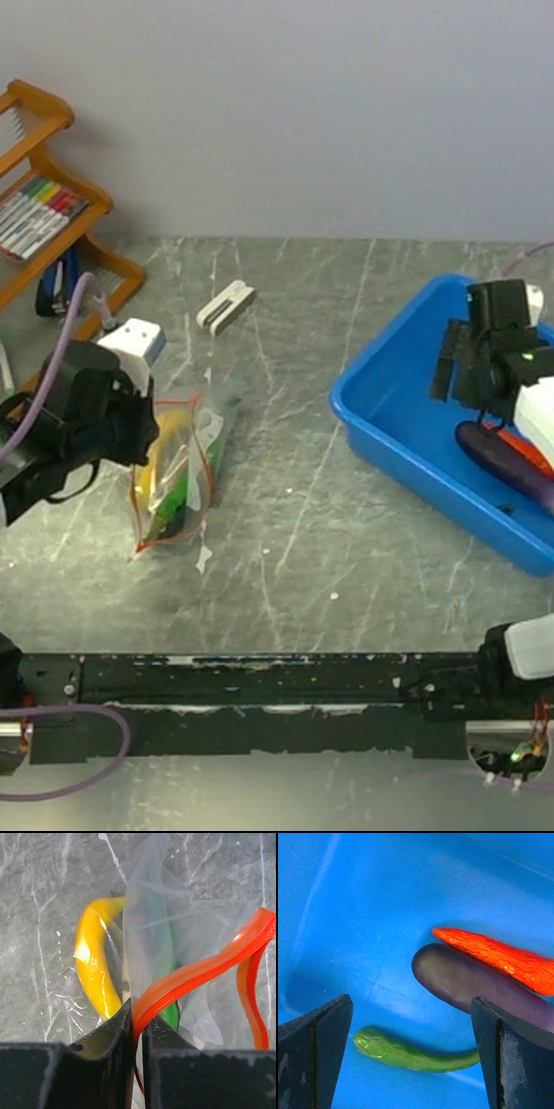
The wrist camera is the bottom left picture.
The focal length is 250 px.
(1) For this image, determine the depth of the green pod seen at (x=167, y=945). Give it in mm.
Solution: 299
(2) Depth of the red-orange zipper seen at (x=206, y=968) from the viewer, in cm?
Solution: 9.6
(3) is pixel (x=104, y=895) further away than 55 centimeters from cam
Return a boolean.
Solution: false
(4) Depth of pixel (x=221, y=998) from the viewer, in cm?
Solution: 31.4
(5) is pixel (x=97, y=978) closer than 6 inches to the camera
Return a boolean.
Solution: false
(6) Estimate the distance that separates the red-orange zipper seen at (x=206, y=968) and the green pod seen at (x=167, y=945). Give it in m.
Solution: 0.206
